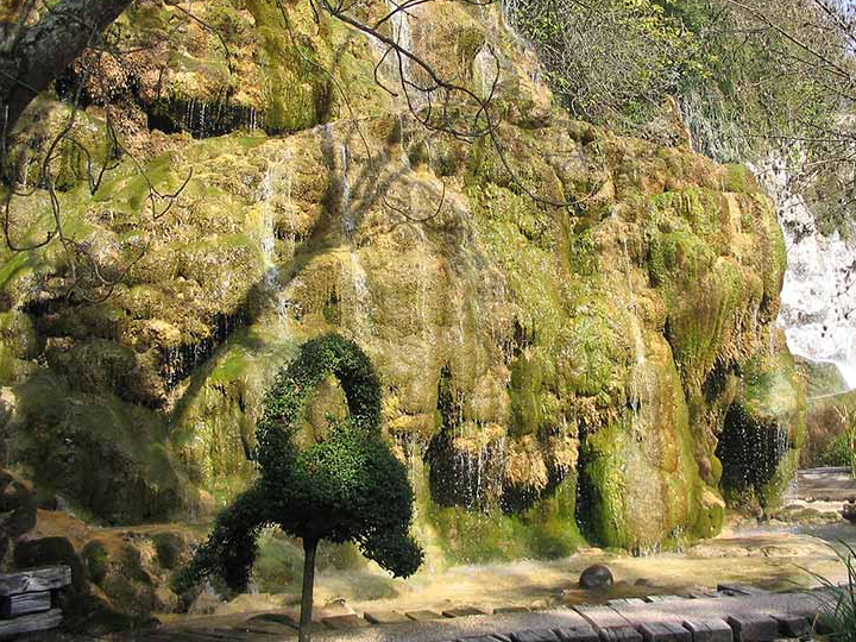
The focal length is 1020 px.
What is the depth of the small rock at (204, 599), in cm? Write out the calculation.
Endpoints: (191, 602), (222, 602)
Real span ≈ 21.9 cm
Span in the image = 222 - 191 = 31 px
Depth = focal length * real span / span in the image = 1020 * 21.9 / 31 = 720.6 cm
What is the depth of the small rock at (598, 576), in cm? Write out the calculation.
Endpoints: (579, 577), (614, 577)
Real span ≈ 29.6 cm
Span in the image = 614 - 579 = 35 px
Depth = focal length * real span / span in the image = 1020 * 29.6 / 35 = 862.6 cm
